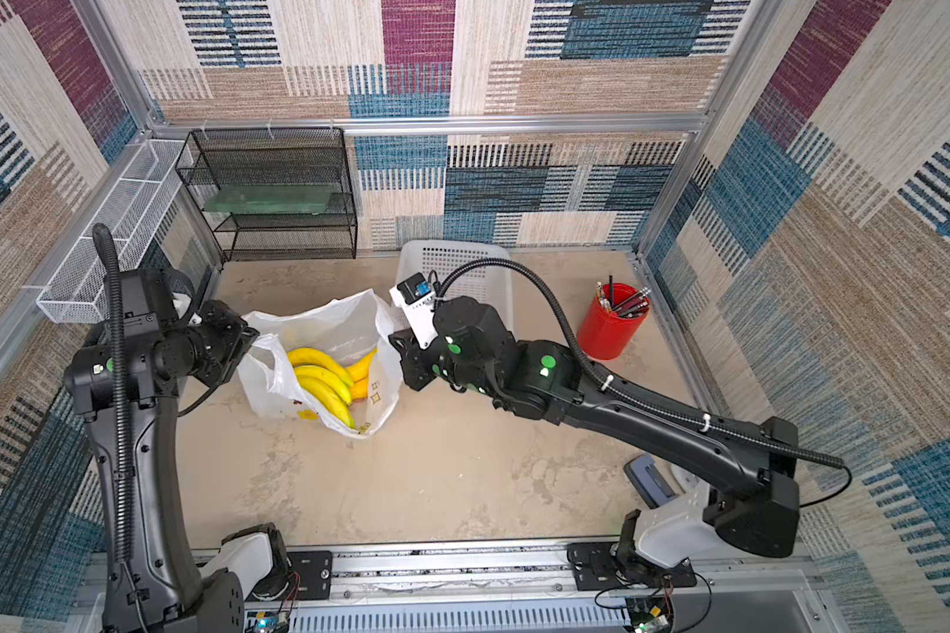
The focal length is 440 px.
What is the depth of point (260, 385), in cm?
69.2
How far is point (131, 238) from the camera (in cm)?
72.9
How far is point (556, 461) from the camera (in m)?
0.875
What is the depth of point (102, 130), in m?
0.826
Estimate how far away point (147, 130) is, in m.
0.936
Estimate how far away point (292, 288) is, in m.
1.170
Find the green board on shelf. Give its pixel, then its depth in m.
(273, 200), 0.963 m
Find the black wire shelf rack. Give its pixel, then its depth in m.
(271, 173), 1.197 m
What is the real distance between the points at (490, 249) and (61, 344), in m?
0.876
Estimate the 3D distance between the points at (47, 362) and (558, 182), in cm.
109.8
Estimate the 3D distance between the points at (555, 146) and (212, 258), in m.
0.940
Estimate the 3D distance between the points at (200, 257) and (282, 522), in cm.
73.0
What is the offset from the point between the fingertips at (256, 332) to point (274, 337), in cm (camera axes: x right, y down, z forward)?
2.8, 0.7, -0.3
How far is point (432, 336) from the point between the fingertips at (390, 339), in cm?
10.2
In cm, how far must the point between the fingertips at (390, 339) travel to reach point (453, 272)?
17.9
